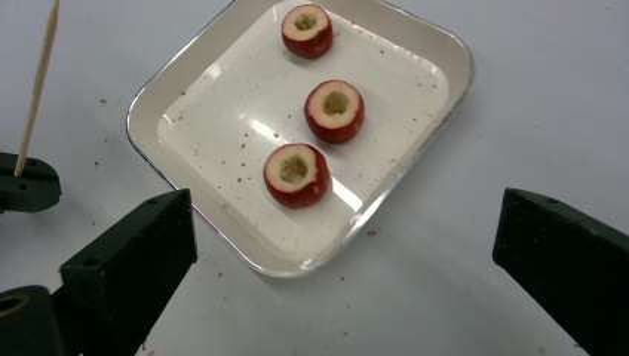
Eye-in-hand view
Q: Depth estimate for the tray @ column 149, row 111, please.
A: It's about 19.5cm away.
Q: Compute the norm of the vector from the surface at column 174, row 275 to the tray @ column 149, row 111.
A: Somewhere around 14.8cm.
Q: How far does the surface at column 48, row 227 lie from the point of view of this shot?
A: It's about 19.0cm away.
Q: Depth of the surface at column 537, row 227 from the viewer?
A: Estimated at 7.6cm.
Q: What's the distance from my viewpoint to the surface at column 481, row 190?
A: Around 15.1cm.
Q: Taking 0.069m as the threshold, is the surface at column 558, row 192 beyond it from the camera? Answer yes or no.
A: yes
